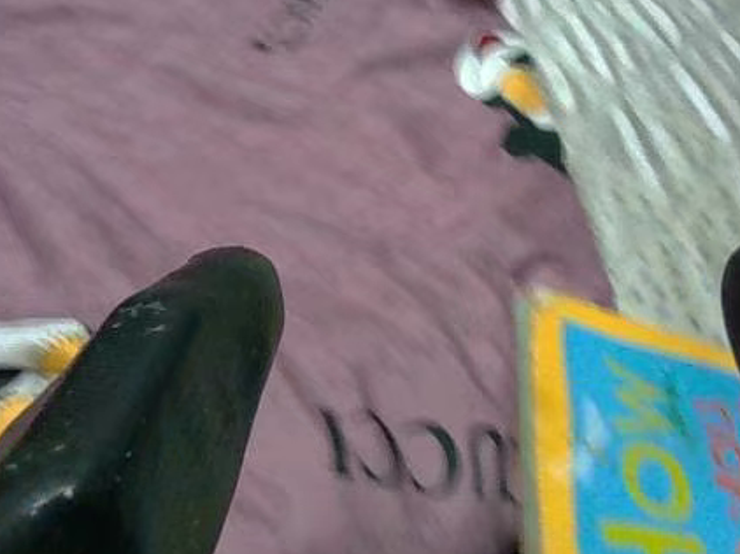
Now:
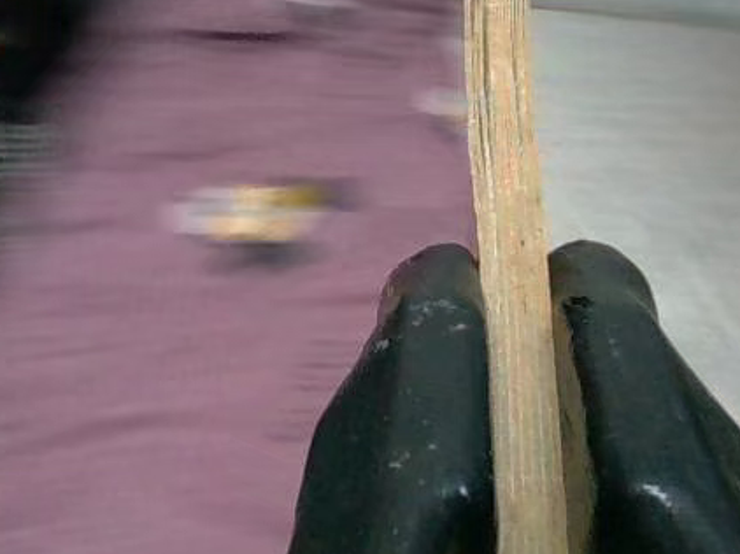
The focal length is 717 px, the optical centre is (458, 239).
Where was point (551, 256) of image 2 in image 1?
on the gripper
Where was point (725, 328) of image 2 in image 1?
[704, 39]
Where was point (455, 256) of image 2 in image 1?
on the gripper
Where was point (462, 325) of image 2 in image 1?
on the gripper
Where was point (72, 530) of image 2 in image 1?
[32, 82]
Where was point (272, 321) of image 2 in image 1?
out of view
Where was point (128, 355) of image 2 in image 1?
out of view
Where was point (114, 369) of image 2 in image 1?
out of view
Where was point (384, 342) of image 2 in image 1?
on the gripper
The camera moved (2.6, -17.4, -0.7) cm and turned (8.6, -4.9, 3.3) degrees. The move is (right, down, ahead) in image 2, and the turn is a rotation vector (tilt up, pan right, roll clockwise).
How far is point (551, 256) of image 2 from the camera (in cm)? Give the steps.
In image 1: it moves with the camera, so can't triangulate
Estimated depth: about 9.5 cm
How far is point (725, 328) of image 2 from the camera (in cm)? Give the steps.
In image 1: (704, 39)
Lens distortion: small
Corrected for the turn = (704, 39) rotated by (-8.6, 4.9, -3.3) degrees = (757, 131)
Shift in y = 131 - 328 = -197 px
Pixels from centre = 131 - 239 = -108 px
Depth = (focal length * move down - pixels from centre * move ahead) / shift = (717 * (-17.4) - (-108) * (-0.7)) / (-197) = (-12475.8 - 75.6) / (-197) = -12551.4 / (-197) = 63.7 cm
